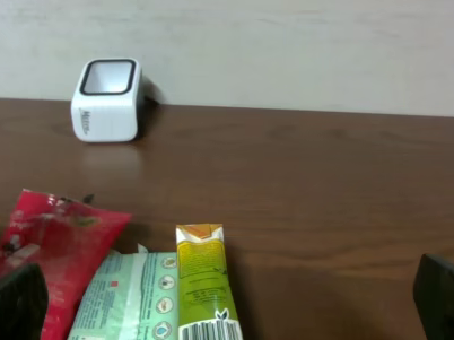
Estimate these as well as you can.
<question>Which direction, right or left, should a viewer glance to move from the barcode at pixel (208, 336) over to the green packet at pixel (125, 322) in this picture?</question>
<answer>Left</answer>
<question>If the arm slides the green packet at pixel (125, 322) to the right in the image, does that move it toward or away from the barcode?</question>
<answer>Toward</answer>
